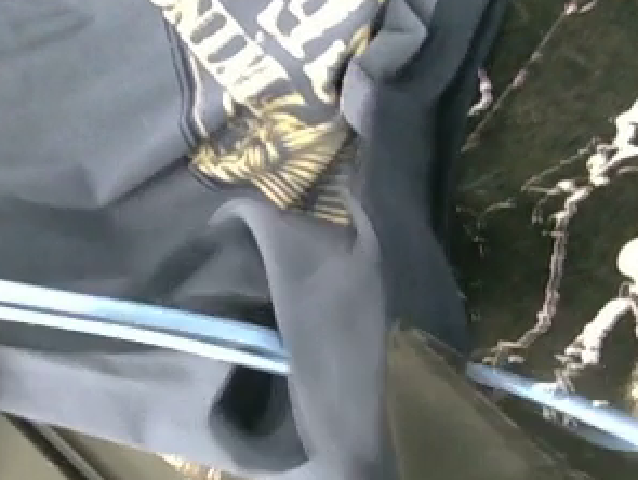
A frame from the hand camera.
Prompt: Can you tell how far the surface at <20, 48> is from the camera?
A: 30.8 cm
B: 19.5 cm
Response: A

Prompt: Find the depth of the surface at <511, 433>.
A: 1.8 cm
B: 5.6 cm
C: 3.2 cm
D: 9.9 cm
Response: D

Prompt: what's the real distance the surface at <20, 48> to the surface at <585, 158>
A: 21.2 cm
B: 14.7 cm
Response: A

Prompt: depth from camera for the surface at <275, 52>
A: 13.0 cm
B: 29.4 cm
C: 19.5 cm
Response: B

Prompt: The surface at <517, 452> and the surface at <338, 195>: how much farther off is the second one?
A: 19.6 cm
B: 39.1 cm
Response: A

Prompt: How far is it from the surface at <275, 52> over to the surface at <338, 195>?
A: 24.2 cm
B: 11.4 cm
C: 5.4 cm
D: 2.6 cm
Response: C

